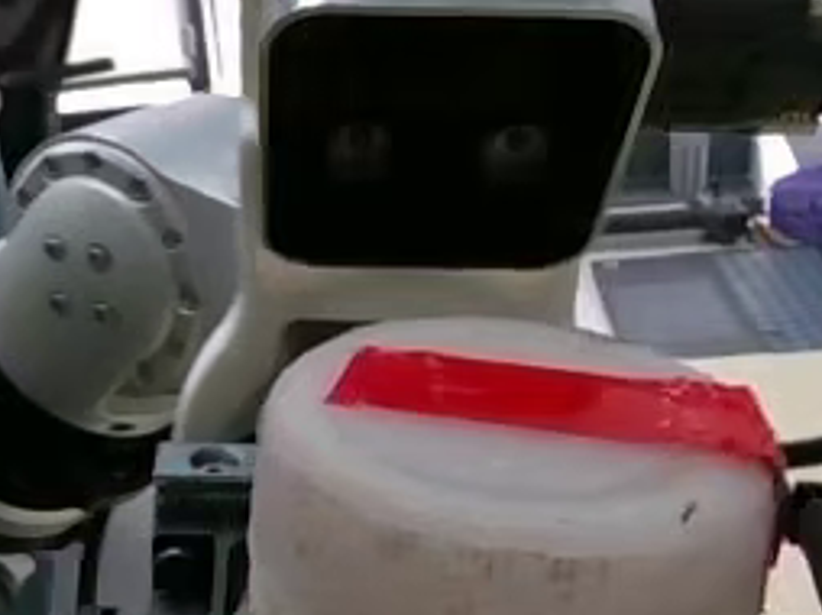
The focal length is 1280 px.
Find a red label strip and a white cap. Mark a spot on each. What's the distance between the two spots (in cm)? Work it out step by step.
Red label strip: at (668, 412), depth ~ 9.6 cm
White cap: at (496, 613), depth ~ 8.3 cm
Difference in the image plane ~ 2.0 cm
Depth difference = 9.6 - 8.3 = 1.3 cm
Straight-line distance = sqrt(difference in the image plane**2 + depth difference**2) = sqrt(2.0**2 + 1.3**2) = 2.4 cm
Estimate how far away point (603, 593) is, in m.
0.082
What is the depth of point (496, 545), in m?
0.081
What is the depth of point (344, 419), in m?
0.093
